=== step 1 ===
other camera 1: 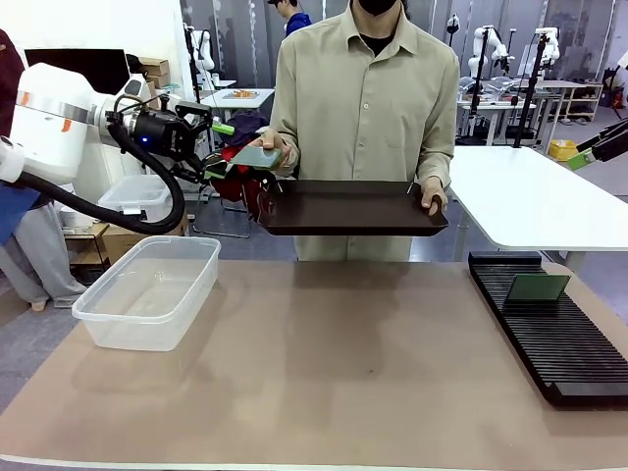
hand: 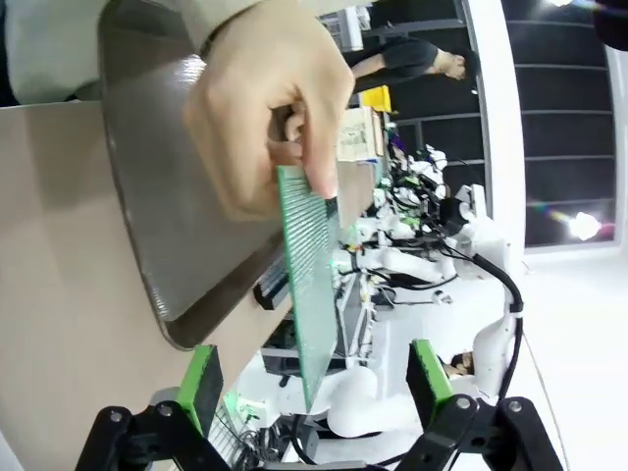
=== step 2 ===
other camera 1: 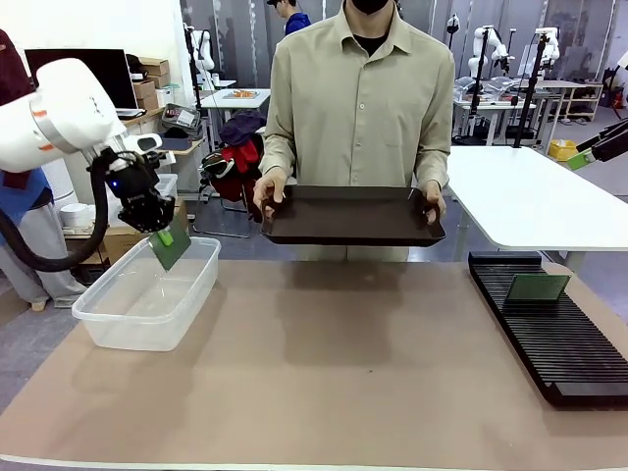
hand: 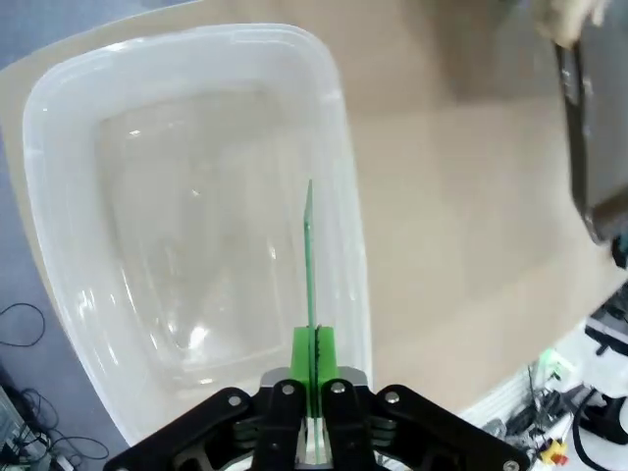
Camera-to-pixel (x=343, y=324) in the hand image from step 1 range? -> Roughly 2.04 m
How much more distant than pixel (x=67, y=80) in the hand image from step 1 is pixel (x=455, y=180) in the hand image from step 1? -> Roughly 5.17 m
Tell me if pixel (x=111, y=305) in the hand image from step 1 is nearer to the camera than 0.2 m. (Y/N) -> N
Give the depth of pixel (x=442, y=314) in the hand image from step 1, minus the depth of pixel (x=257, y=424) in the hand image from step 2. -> 4.40 m
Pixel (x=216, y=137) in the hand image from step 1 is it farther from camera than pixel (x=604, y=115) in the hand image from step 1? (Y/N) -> N
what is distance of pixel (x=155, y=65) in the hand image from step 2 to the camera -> Roughly 0.20 m
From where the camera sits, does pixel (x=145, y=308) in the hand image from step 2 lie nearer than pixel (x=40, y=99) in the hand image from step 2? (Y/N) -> N
